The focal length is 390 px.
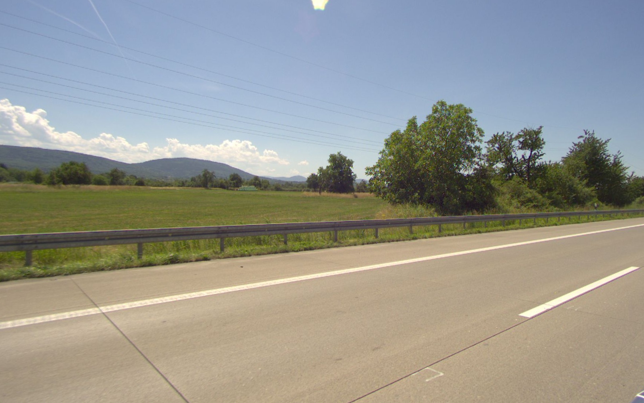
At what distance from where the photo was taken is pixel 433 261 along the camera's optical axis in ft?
30.1

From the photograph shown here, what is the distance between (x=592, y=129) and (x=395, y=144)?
45.9m

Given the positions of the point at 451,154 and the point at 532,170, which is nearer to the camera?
the point at 451,154

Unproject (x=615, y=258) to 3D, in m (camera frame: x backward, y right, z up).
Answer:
(-9.59, 7.34, -1.38)

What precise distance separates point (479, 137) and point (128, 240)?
32.1m

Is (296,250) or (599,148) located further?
(599,148)

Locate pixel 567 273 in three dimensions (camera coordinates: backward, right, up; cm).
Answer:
(-772, 493, -138)

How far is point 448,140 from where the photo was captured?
120 ft

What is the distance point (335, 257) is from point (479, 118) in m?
30.7

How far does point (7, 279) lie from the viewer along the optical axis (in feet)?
23.4

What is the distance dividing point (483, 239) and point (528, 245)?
1.99 metres

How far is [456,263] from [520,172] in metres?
47.6

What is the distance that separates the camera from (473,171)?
35.8m

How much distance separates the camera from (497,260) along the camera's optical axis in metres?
9.34

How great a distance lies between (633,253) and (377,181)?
25.8 meters

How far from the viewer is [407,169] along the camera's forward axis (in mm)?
34654

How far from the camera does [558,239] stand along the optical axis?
1430 cm

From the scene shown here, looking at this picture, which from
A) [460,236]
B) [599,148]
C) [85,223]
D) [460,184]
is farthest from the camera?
[599,148]

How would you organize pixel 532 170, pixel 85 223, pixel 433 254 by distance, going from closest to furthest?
pixel 433 254, pixel 85 223, pixel 532 170

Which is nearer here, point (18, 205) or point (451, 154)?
point (451, 154)

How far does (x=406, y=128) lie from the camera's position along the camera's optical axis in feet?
121

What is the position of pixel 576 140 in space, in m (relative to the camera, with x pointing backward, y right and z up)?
(-63.38, 42.01, 9.60)

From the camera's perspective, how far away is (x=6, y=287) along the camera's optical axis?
6.58 meters
